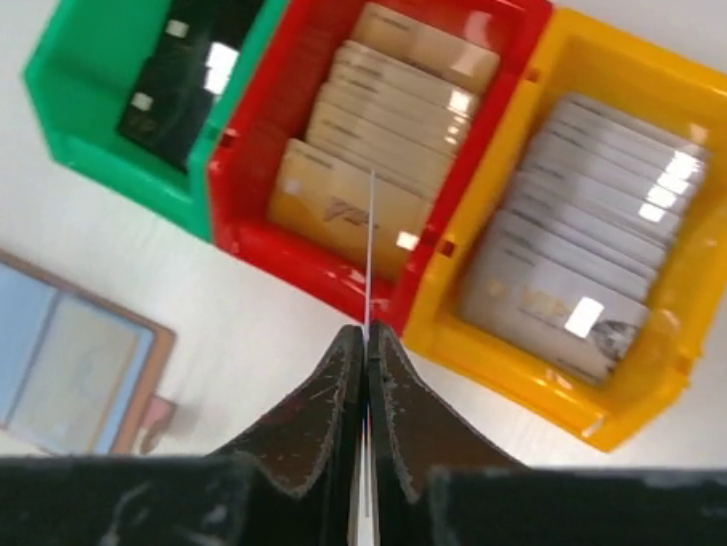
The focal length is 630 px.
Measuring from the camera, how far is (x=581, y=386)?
1.055ft

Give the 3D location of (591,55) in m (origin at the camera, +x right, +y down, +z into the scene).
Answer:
(0.108, -0.103, 0.291)

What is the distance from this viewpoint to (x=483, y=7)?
30.1cm

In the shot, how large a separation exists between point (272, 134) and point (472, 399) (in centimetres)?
18.6

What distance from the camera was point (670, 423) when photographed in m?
0.339

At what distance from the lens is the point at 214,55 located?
15.25 inches

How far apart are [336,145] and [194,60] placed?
11.3 cm

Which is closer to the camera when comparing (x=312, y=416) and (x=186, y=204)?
(x=312, y=416)

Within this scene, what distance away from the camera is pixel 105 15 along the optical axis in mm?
354

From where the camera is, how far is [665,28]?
13.73 inches

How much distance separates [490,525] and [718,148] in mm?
335

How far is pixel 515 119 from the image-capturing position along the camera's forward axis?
28.4cm

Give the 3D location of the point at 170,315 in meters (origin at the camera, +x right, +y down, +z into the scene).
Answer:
(-0.121, 0.027, 0.399)

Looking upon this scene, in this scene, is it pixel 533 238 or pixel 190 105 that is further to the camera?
pixel 190 105

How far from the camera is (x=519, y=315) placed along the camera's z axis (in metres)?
0.338

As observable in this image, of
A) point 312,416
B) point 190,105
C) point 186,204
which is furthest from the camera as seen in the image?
point 190,105

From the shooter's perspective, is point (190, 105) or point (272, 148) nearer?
point (272, 148)

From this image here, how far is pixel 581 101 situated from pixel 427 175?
0.301 ft

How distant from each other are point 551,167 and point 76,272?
0.304m

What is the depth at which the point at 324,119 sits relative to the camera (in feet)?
1.176

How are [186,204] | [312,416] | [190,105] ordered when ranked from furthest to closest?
[190,105]
[186,204]
[312,416]

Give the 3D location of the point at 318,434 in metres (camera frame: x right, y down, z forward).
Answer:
(-0.006, 0.022, 0.085)

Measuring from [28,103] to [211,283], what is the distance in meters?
0.182
